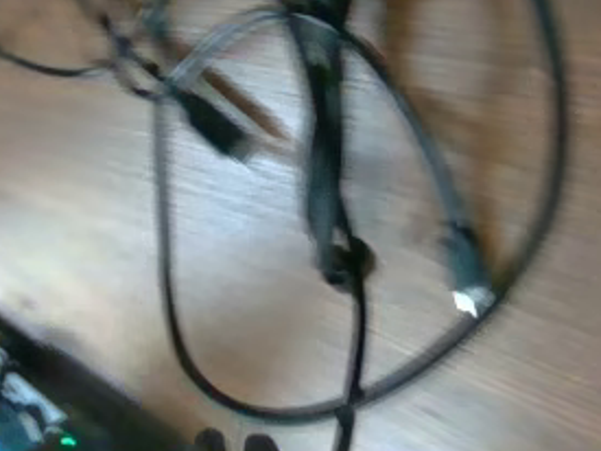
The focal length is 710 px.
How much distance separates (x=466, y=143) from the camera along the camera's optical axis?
0.186 m

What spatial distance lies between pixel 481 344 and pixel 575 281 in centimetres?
4.1

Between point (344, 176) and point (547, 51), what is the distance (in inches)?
3.04

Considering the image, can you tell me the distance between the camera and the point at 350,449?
0.955ft

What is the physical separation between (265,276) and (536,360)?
10.9cm

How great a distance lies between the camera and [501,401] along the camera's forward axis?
0.725ft

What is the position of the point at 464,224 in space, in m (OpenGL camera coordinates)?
(0.045, 0.000, -0.199)

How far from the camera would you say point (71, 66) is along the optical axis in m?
0.305

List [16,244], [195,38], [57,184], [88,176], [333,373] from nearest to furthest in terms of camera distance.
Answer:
[195,38], [333,373], [88,176], [57,184], [16,244]

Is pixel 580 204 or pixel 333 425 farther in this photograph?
pixel 333 425

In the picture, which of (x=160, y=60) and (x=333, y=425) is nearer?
(x=160, y=60)

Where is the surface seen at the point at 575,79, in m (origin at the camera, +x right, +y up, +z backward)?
(0.060, 0.032, -0.160)

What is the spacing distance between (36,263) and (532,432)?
13.11 inches

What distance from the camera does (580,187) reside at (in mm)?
171

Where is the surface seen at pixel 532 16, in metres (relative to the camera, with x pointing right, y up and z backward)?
(0.051, 0.046, -0.160)

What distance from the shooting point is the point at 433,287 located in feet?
0.717

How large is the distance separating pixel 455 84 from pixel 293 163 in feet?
0.230

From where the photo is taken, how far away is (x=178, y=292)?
1.089ft

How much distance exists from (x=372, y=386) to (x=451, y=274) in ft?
0.230

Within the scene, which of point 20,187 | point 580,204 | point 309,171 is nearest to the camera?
point 580,204

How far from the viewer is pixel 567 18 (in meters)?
0.155

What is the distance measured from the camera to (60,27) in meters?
0.297

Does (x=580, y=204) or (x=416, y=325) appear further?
(x=416, y=325)
